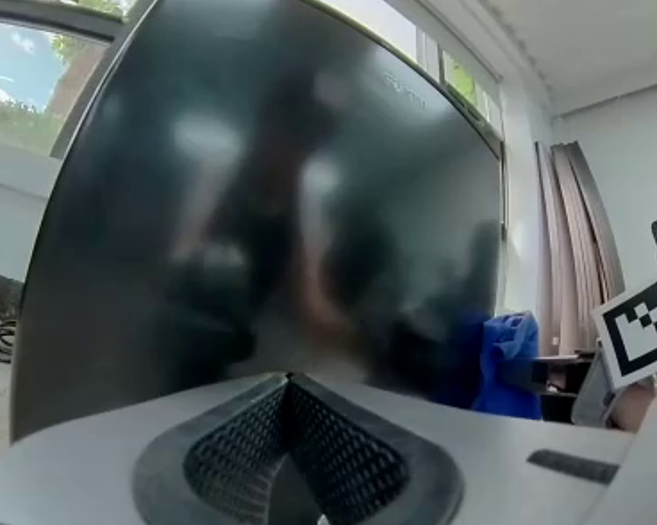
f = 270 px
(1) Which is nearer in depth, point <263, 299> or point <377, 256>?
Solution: Point <263, 299>.
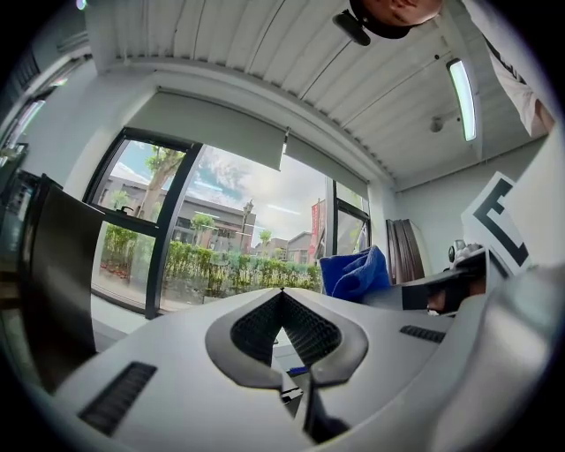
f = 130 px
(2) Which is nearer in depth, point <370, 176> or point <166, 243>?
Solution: Point <166, 243>.
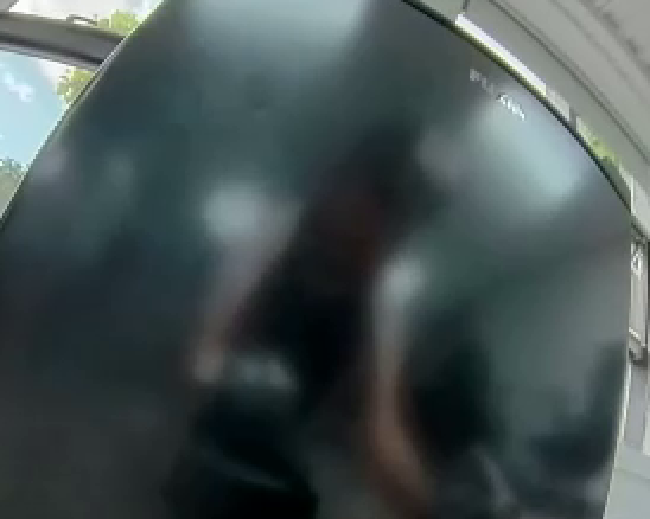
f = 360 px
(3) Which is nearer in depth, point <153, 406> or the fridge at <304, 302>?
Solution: Point <153, 406>.
